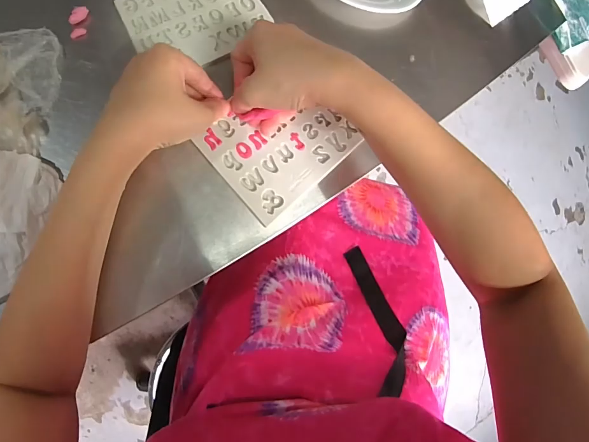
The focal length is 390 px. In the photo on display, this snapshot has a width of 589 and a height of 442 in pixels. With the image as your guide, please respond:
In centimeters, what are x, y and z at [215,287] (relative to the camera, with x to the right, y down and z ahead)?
(-9.2, 8.0, 46.1)

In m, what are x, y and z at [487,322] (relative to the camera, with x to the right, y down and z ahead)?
(0.154, 0.082, 0.276)

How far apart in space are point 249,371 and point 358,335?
153mm

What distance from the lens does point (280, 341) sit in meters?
0.399

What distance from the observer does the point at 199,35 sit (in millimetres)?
311

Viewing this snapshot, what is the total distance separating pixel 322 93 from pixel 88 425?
48.24 inches

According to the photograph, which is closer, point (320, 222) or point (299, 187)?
point (299, 187)

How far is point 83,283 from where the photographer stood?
239mm

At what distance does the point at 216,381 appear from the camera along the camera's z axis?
36.1cm

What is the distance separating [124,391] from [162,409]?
0.693m

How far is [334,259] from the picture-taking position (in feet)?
1.712

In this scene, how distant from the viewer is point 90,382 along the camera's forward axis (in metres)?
0.975

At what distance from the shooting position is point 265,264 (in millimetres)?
459

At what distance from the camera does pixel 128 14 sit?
0.297 metres

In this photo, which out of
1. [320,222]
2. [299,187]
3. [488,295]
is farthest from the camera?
[320,222]

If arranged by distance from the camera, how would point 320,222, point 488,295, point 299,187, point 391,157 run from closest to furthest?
point 391,157 → point 488,295 → point 299,187 → point 320,222

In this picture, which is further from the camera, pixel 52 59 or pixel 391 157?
pixel 52 59

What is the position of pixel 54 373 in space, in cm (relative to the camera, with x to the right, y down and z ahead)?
(-16.1, 11.3, 22.1)

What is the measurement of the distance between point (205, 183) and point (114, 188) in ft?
0.280

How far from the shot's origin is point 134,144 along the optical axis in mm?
234

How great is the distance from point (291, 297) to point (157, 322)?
28.56 inches

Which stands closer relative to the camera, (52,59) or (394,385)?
(52,59)

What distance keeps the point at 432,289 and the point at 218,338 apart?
283 millimetres
